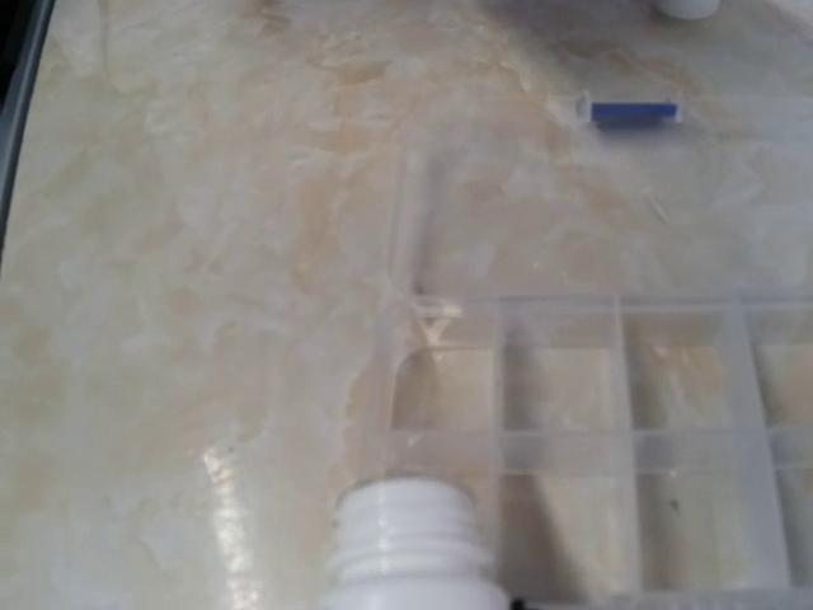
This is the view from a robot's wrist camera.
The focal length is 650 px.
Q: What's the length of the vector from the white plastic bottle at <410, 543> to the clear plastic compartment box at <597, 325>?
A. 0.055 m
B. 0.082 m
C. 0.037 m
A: B
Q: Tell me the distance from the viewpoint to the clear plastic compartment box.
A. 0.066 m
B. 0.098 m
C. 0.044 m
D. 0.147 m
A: D
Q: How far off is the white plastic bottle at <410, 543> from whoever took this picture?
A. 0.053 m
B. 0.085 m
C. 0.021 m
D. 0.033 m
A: B
